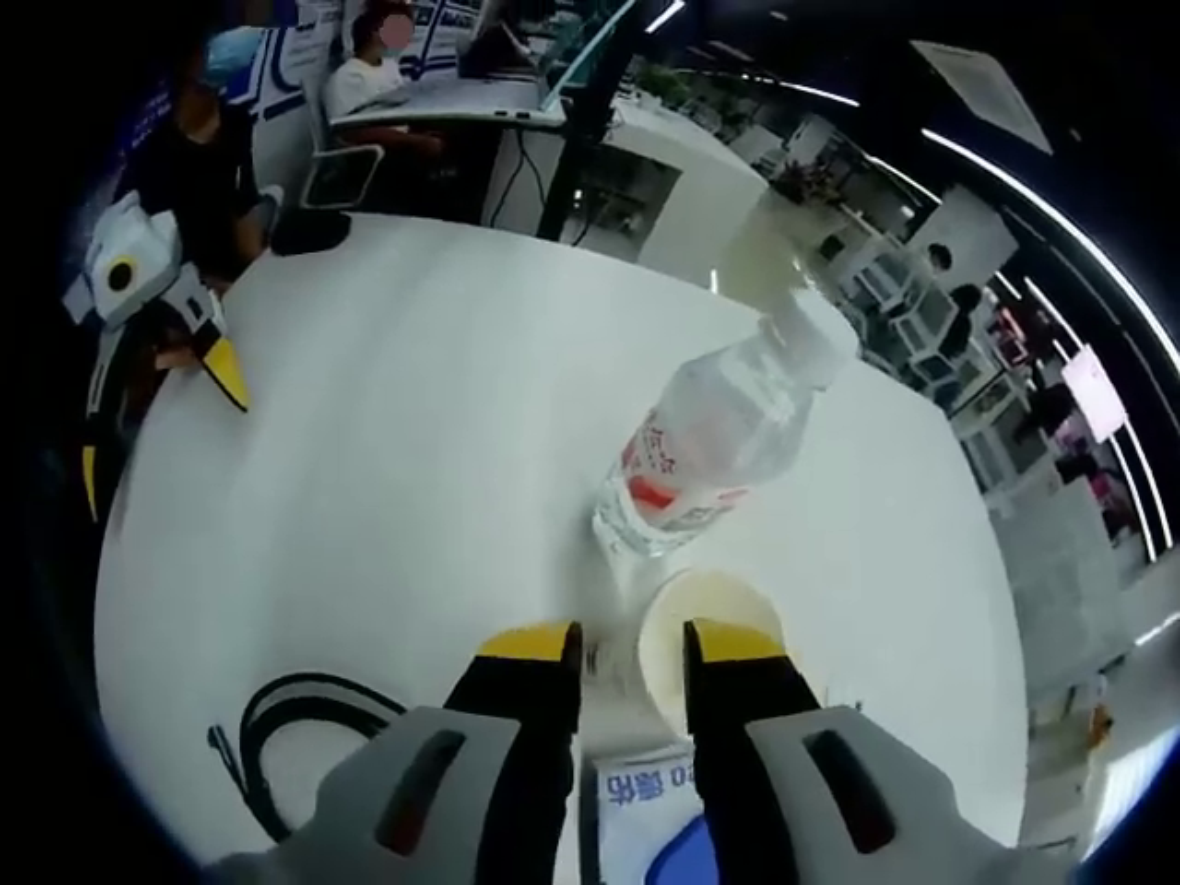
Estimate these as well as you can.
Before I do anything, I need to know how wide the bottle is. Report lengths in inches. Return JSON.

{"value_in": 2.2}

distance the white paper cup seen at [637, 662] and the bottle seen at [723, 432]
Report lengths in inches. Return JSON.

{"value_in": 3.5}

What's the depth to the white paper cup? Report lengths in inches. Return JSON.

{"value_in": 4.9}

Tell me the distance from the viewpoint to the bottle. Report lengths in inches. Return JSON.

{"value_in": 5.5}

